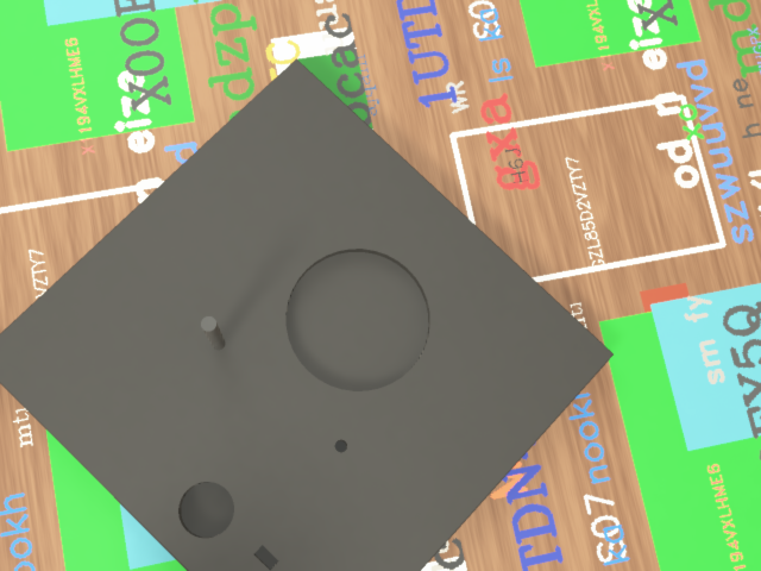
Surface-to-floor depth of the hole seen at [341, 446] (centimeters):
0.7 centimetres
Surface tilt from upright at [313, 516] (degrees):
90°
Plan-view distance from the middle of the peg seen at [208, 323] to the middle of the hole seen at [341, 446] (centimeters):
5.7 centimetres
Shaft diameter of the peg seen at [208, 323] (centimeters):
0.5 centimetres
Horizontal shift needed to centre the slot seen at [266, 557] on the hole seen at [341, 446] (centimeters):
4.6 centimetres
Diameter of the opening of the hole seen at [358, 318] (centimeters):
5.3 centimetres
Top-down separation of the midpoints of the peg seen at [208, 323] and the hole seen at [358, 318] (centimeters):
5.1 centimetres
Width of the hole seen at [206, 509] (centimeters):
1.9 centimetres
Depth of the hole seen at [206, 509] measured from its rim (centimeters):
0.8 centimetres
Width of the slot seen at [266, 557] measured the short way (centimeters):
0.4 centimetres
